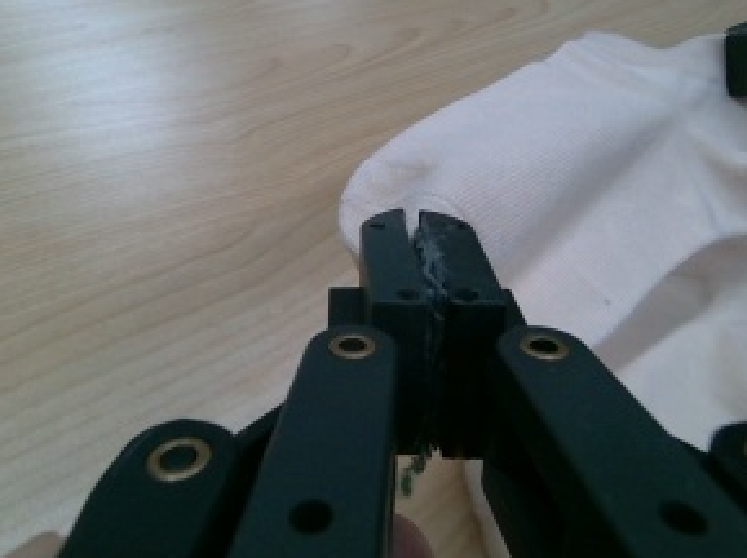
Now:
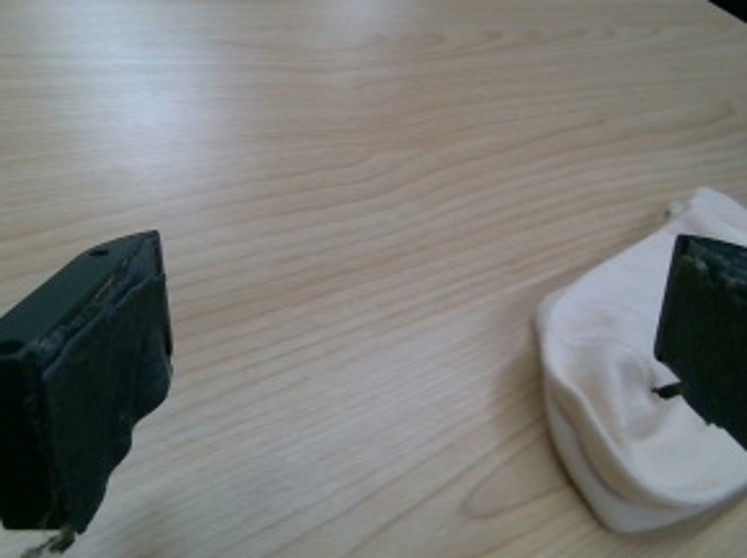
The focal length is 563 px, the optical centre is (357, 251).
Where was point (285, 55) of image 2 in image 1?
[161, 107]
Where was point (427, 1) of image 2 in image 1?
[335, 2]
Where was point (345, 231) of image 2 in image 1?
[219, 338]
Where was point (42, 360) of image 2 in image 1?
on the gripper
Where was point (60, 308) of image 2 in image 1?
on the gripper
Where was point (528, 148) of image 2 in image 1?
hidden
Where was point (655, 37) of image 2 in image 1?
[595, 3]
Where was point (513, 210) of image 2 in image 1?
hidden
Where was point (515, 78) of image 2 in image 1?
[432, 89]
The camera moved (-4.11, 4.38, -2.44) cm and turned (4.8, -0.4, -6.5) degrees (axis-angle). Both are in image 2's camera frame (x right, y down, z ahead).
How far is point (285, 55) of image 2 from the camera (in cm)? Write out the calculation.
Match in image 1: (161, 107)
Lens distortion: small
Without the rotation = (161, 107) rotated by (-4.8, 0.4, 6.5) degrees = (184, 136)
Disparity in x = 184 - 285 = -101 px
Pixels from centre = 184 - 357 = -173 px
Depth = (focal length * move right - pixels from centre * move ahead) / disparity = (563 * (-4.11) - (-173) * (-2.44)) / (-101) = (-2313.93 - 422.12) / (-101) = -2736.05 / (-101) = 27.1 cm
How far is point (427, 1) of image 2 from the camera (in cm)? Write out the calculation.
Match in image 1: (335, 2)
Lens distortion: small
Without the rotation = (335, 2) rotated by (-4.8, 0.4, 6.5) degrees = (364, 56)
Disparity in x = 364 - 427 = -63 px
Pixels from centre = 364 - 357 = 7 px
Depth = (focal length * move right - pixels from centre * move ahead) / disparity = (563 * (-4.11) - 7 * (-2.44)) / (-63) = (-2313.93 - (-17.08)) / (-63) = -2296.85 / (-63) = 36.5 cm
